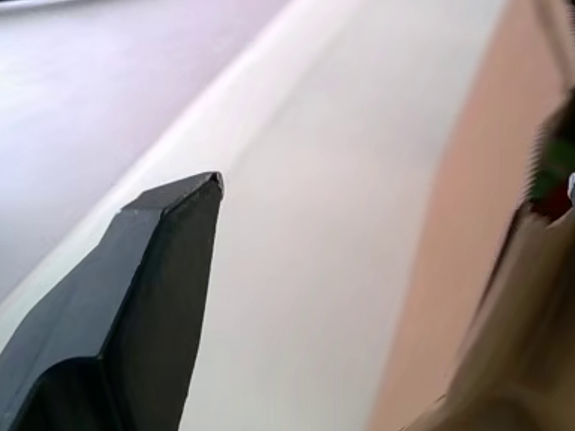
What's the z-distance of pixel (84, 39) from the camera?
0.41m
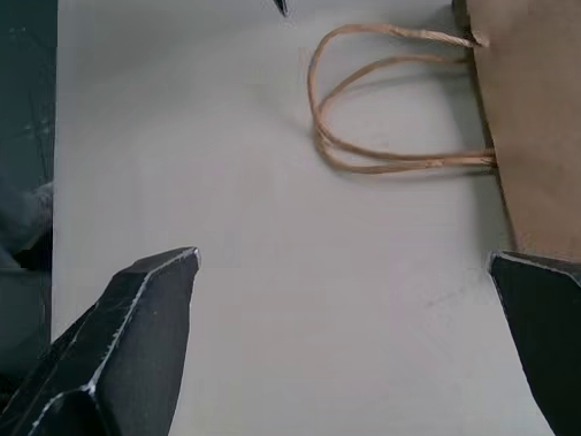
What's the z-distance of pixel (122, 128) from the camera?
0.23m
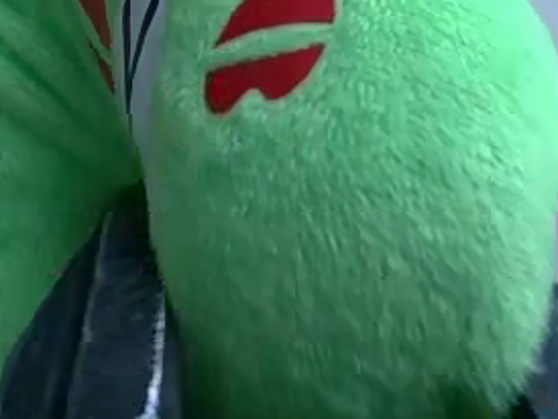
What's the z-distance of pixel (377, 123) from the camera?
0.06m
